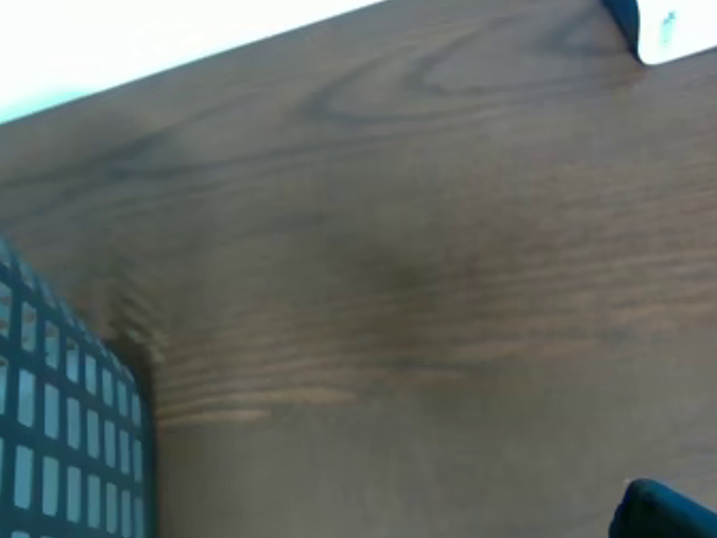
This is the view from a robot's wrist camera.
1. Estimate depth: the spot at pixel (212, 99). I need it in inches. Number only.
24.8
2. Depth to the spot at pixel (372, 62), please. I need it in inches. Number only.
23.9
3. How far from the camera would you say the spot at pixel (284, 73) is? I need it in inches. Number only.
24.6
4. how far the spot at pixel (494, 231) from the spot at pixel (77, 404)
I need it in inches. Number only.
12.1
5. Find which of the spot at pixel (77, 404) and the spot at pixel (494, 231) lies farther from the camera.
spot at pixel (494, 231)
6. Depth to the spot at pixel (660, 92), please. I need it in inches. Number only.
21.2
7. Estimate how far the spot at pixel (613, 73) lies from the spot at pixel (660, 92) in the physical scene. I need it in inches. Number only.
1.5
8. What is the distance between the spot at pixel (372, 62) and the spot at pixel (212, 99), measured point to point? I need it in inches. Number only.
5.9
